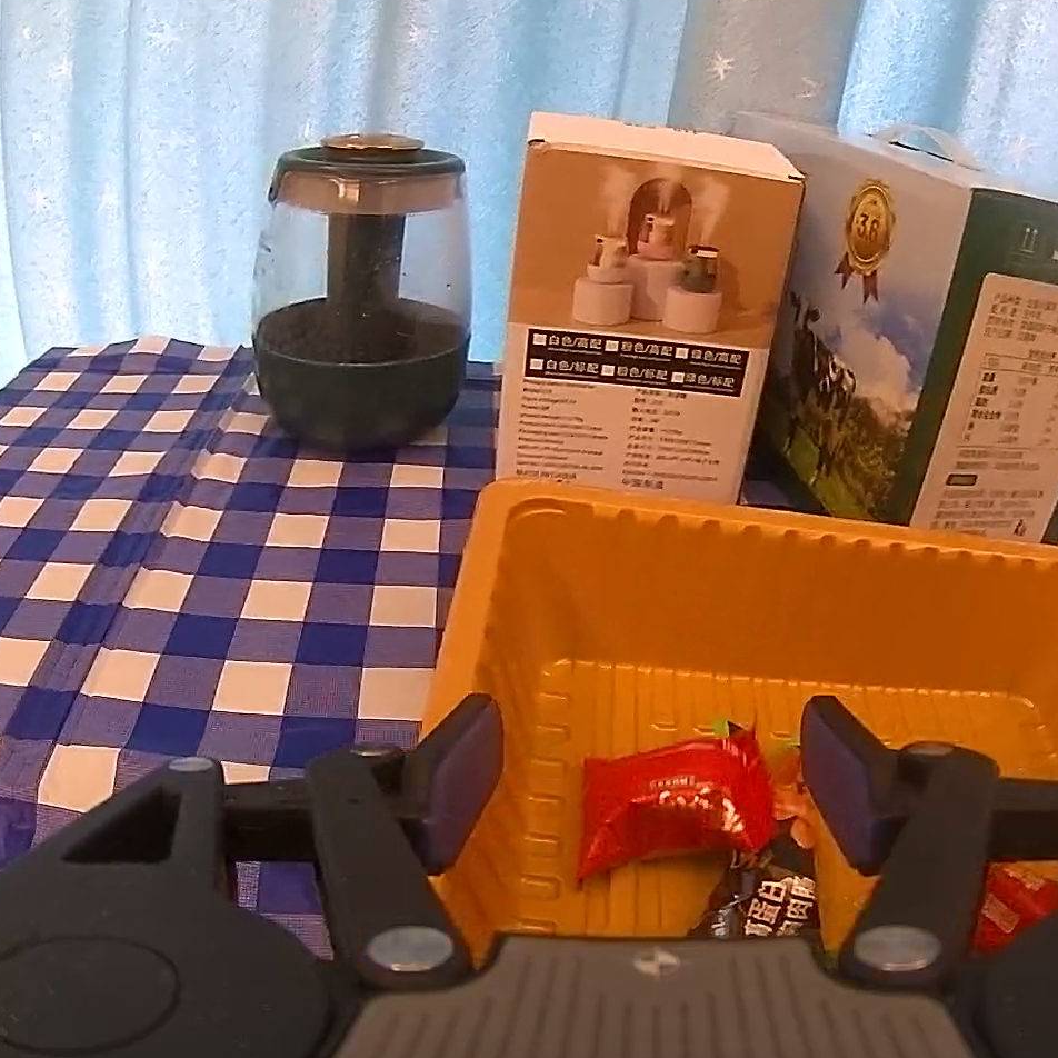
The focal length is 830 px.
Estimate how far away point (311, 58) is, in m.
0.575
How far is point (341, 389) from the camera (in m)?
0.404
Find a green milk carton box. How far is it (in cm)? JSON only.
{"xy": [957, 320], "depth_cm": 32.7}
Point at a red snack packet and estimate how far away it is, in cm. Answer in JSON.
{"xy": [686, 797], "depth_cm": 23.5}
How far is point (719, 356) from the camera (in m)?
0.404
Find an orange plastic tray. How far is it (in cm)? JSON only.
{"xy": [618, 621], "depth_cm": 31.4}
